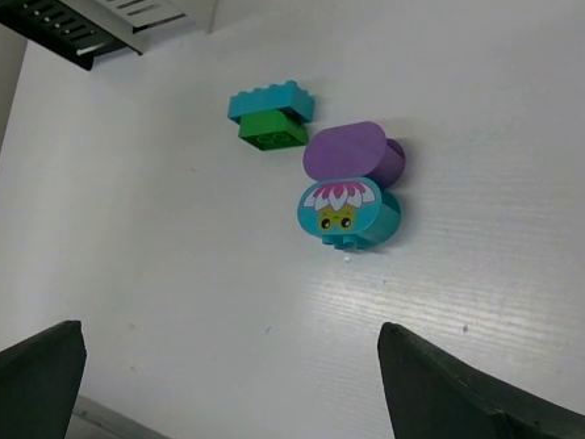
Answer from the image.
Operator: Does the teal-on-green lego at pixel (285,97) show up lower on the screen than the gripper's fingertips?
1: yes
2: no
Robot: 2
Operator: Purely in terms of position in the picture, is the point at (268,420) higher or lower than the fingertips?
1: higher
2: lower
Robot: 2
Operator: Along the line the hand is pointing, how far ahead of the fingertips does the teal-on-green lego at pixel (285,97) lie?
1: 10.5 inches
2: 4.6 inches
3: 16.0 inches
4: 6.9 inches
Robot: 1
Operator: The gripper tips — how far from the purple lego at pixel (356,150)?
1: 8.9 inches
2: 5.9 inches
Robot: 1
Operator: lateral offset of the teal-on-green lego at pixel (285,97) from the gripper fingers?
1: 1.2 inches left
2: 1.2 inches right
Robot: 2
